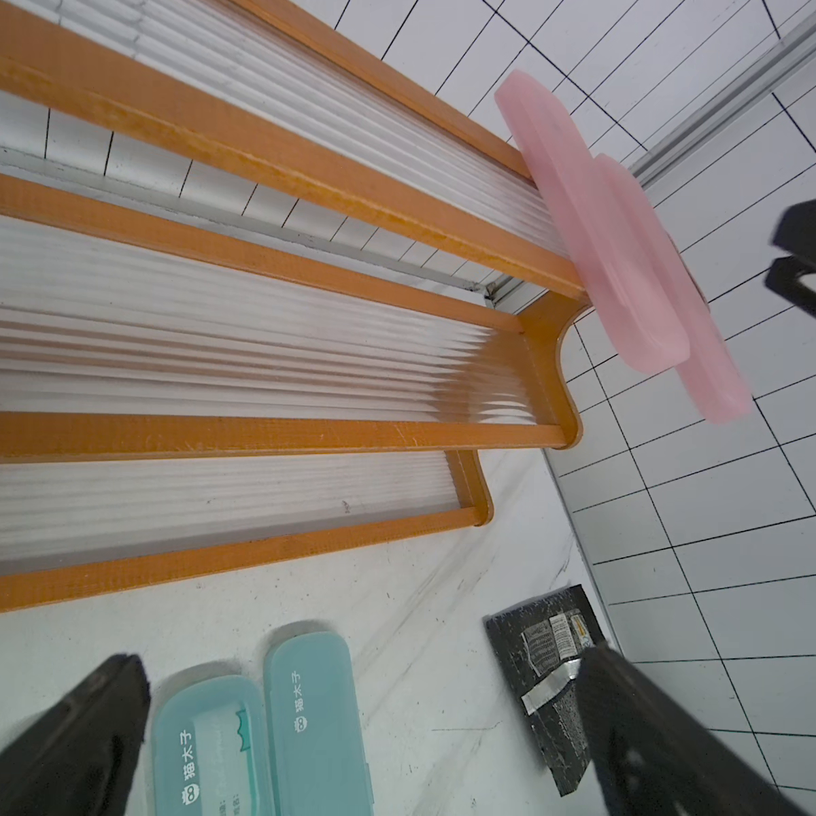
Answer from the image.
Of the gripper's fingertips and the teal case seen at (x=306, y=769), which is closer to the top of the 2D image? the gripper's fingertips
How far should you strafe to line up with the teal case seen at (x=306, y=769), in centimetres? 2.8 centimetres left
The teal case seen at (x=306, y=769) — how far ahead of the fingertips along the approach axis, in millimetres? 131 millimetres
